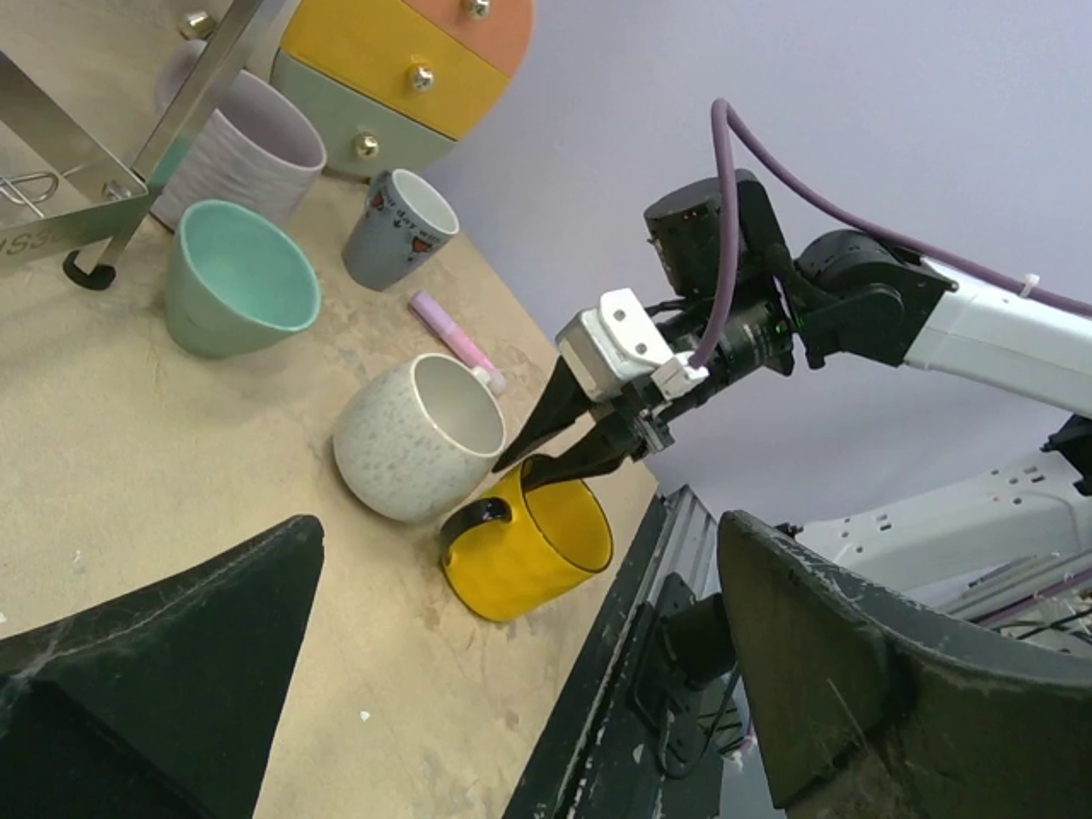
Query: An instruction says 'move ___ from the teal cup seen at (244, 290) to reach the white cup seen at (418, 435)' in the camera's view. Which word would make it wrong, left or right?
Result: left
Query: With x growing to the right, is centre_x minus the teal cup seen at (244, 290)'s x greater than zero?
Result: yes
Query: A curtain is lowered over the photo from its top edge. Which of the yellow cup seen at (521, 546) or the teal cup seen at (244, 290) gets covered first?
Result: the teal cup
